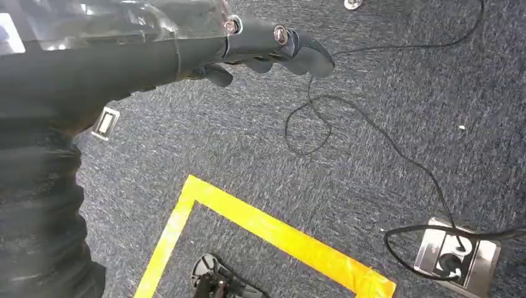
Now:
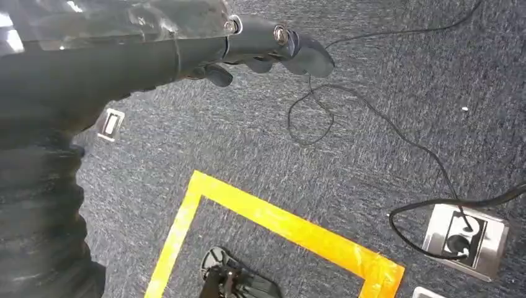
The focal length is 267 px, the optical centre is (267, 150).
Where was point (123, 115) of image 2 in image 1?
[118, 114]
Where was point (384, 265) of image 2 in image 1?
[375, 280]
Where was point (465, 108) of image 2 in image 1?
[462, 127]
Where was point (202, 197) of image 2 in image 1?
[195, 202]
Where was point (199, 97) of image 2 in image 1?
[197, 100]
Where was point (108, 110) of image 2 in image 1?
[104, 109]
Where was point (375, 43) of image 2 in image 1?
[376, 56]
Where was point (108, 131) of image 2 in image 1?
[102, 129]
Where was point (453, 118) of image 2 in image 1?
[449, 136]
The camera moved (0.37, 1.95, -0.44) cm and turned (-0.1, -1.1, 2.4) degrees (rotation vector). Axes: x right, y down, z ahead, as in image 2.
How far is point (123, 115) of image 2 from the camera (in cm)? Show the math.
In image 1: (118, 114)
Lens distortion: small
With the camera's turn undone = (118, 114) rotated by (0.1, 1.1, -2.4) degrees = (123, 120)
Disparity in y = 120 - 115 = 5 px, too small to triangulate
Depth by eye ≈ 93.8 cm
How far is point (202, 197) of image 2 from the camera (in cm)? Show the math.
In image 1: (195, 202)
Lens distortion: small
With the camera's turn undone = (195, 202) rotated by (0.1, 1.1, -2.4) degrees = (203, 204)
Disparity in y = 204 - 197 = 7 px, too small to triangulate
Depth by eye ≈ 72.0 cm
